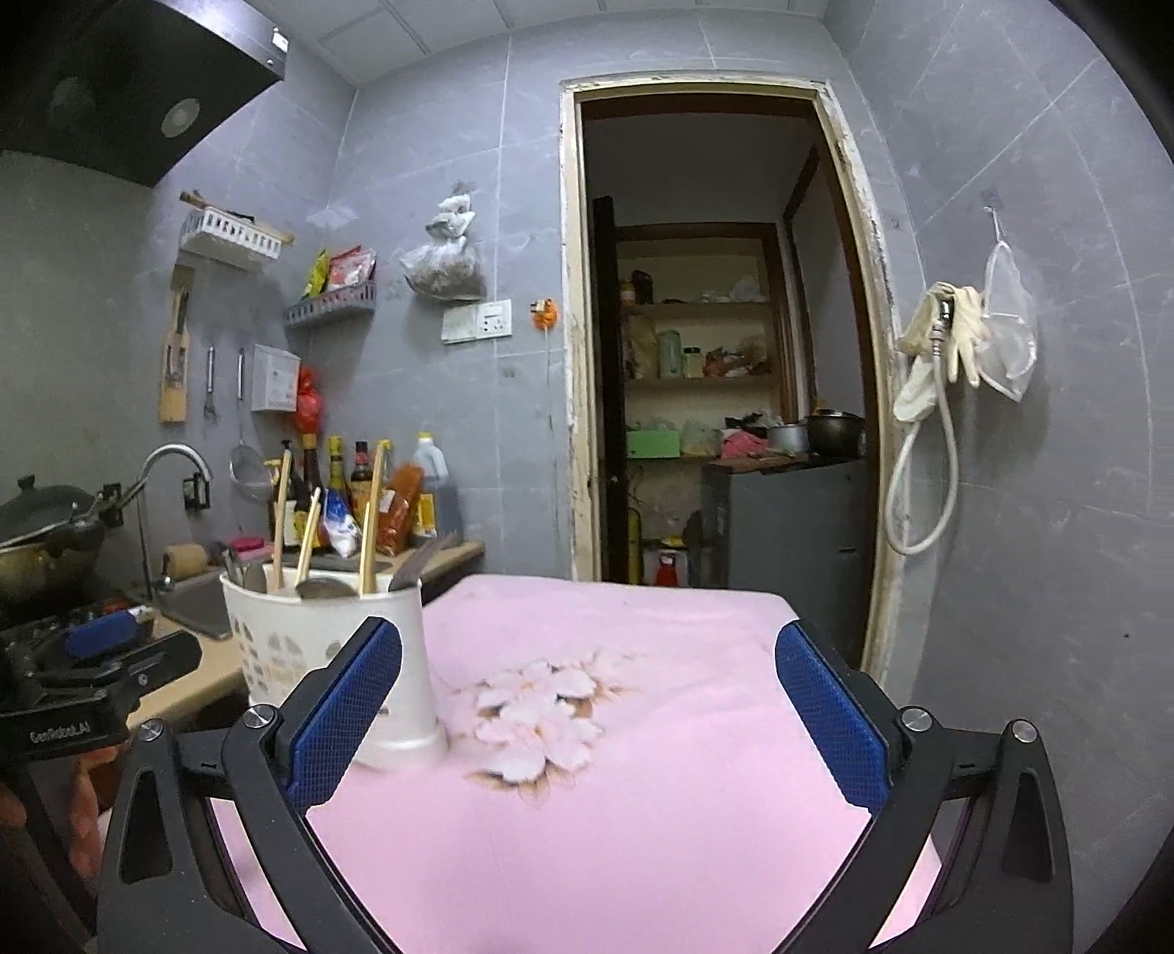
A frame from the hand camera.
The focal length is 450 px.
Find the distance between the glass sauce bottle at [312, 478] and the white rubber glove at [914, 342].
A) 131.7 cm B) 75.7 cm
A
